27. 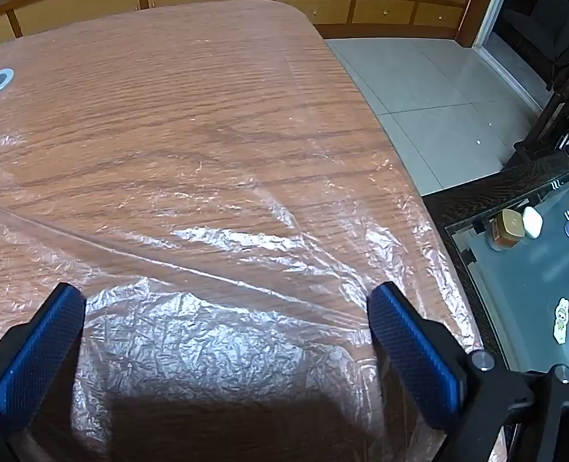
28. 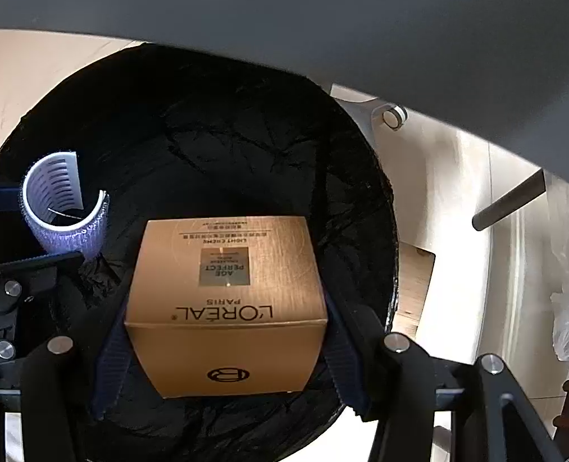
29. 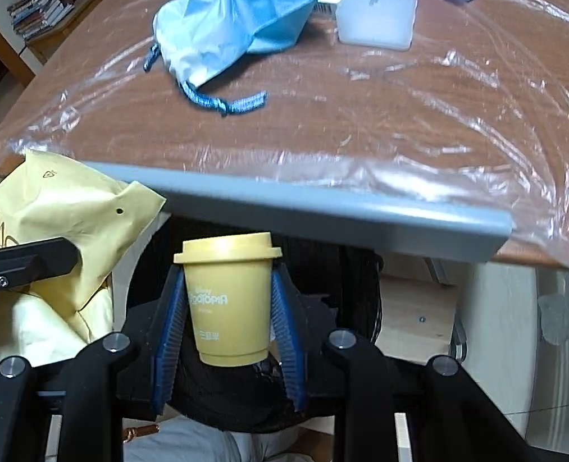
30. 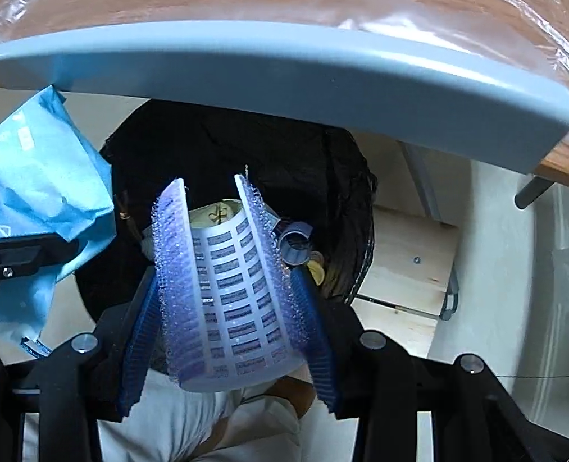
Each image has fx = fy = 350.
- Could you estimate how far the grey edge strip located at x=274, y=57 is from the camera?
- About 9.1 centimetres.
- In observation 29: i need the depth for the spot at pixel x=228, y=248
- 10.4 centimetres, roughly.
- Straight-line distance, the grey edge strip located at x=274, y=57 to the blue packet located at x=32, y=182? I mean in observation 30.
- 11.2 centimetres or so.
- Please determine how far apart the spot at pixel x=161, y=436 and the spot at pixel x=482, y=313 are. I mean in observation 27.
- Best guess: 45.1 centimetres.
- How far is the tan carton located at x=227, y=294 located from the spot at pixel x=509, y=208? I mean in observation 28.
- approx 87.0 centimetres
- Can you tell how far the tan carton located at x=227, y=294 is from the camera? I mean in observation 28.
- Around 9.7 centimetres.
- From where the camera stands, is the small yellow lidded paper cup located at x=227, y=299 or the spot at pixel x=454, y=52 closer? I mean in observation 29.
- Looks like the small yellow lidded paper cup located at x=227, y=299.
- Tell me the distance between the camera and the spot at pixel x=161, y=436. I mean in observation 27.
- I'd say 9.0 centimetres.
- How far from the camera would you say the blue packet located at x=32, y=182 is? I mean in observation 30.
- Estimated at 11.7 centimetres.
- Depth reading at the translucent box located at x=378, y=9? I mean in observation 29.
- Around 19.8 centimetres.
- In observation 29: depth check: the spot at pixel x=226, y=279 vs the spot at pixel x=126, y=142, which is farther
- My answer is the spot at pixel x=126, y=142.
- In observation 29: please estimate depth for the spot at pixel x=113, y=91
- 25.8 centimetres, roughly.
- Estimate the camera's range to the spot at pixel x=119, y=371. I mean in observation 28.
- Approximately 8.0 centimetres.
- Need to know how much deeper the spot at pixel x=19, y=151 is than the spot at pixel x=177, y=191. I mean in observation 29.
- Around 7.5 centimetres, I think.
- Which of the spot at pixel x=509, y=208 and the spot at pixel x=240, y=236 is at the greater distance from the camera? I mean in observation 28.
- The spot at pixel x=509, y=208, by depth.
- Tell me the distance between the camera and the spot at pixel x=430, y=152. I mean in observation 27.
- Somewhere near 129.1 centimetres.
